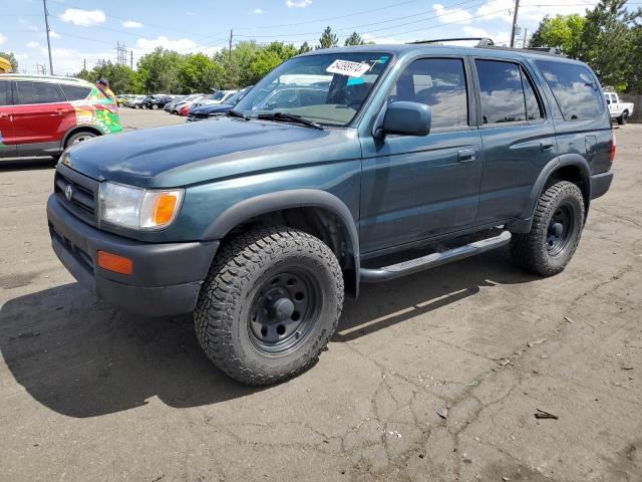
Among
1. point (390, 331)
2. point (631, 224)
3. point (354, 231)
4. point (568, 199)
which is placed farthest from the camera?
point (631, 224)

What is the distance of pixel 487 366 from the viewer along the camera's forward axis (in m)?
3.24

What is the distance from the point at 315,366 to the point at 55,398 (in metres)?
1.46

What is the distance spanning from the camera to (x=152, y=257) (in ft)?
7.97

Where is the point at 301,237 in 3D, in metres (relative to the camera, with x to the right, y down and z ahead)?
(-0.11, -0.02, 2.87)

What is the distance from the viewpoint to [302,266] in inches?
113

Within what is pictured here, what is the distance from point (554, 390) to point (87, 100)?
9.94m

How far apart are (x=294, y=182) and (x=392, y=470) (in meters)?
1.52

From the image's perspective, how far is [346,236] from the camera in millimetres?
3131

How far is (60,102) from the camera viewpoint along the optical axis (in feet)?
32.1

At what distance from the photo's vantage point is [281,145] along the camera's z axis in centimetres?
284

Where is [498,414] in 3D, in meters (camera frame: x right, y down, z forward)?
(0.95, 0.92, 2.75)

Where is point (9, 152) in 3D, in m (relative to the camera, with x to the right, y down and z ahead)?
(-5.78, -1.65, 9.55)

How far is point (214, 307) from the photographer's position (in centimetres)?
263

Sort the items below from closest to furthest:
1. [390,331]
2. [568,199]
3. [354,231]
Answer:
1. [354,231]
2. [390,331]
3. [568,199]

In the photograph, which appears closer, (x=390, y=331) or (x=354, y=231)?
(x=354, y=231)

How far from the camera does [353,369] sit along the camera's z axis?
315 cm

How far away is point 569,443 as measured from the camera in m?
2.53

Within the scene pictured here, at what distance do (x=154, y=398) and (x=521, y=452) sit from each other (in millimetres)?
1897

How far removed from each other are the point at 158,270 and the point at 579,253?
4.81 m

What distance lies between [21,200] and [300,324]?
6036mm

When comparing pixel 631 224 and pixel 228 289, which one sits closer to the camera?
pixel 228 289
